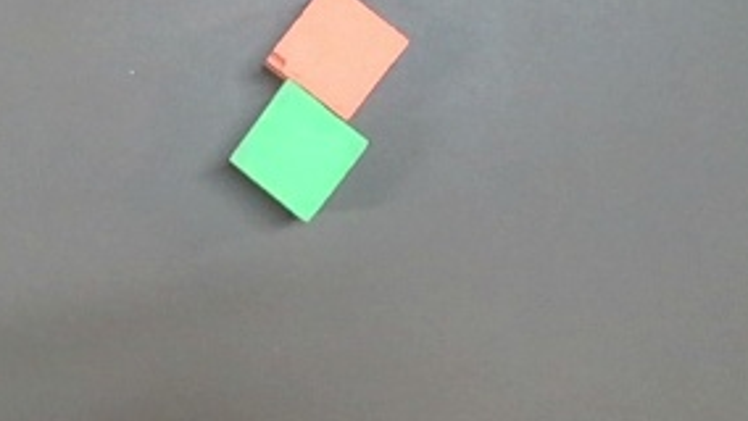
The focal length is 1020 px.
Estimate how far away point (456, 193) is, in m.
0.65
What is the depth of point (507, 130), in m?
0.65
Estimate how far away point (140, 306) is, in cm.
65.2
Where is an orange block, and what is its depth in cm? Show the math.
Location: (341, 46)
Edges: (305, 91), (370, 8)
Span in pixels = √((370 − 305)² + (91 − 8)²) = 105 px
True span ≈ 6.0 cm
Depth = focal length × true span ÷ span in pixels = 1020 × 6.0 ÷ 105 = 58.3 cm
